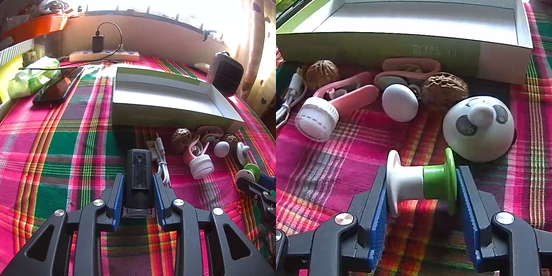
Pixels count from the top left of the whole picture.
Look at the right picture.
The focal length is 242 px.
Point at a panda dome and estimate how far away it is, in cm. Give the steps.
Position in the image: (480, 128)
Edges: (479, 96), (479, 162)
Size in pixels = 162 - 96 = 66 px
Physical size: about 3.9 cm
Distance = focal length * physical size / size in pixels = 242 * 3.9 / 66 = 14.3 cm
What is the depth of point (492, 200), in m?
0.089
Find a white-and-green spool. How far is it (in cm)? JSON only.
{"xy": [421, 179], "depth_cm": 10.5}
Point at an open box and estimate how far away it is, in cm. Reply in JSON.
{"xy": [407, 26], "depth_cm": 24.8}
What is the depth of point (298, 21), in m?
0.234
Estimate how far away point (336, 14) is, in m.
0.290
